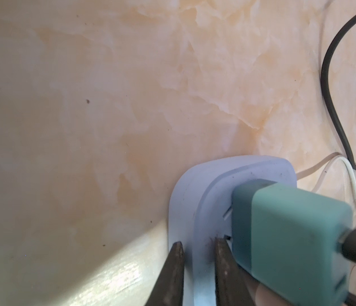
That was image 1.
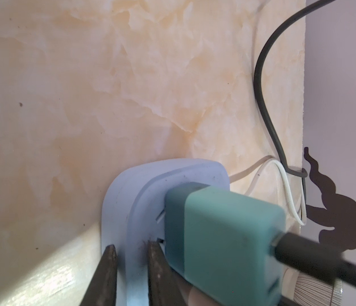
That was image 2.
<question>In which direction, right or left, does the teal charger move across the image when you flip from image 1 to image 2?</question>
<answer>left</answer>
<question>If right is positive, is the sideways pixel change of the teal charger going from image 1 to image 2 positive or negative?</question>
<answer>negative</answer>
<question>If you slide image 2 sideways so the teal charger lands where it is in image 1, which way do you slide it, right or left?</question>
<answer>right</answer>
